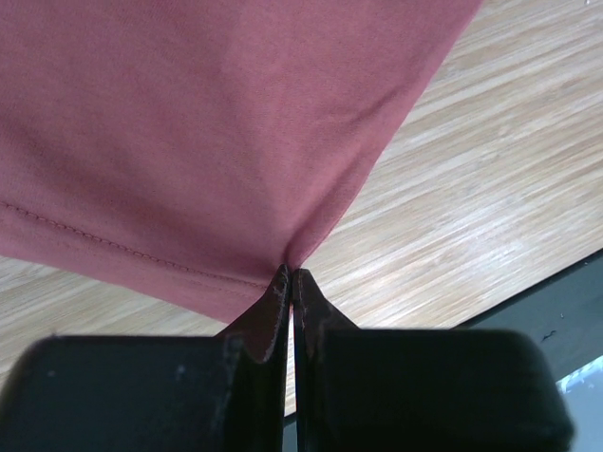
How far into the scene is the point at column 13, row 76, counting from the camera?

about 94 mm

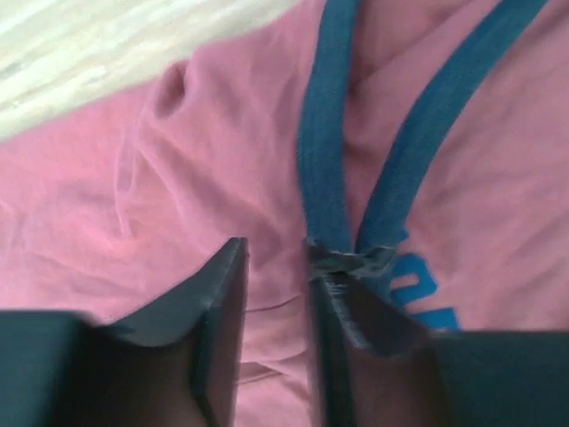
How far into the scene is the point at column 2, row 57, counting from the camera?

about 239 mm

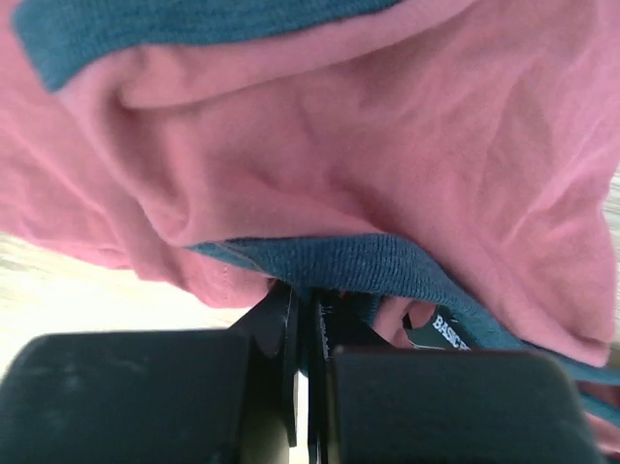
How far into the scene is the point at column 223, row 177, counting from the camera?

about 92 mm

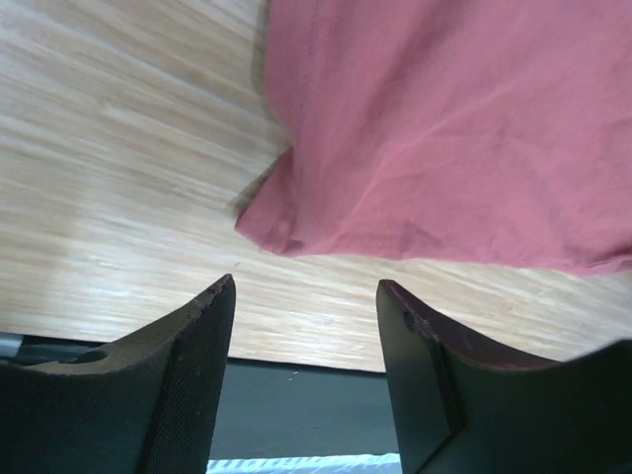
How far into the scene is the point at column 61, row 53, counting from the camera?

about 122 mm

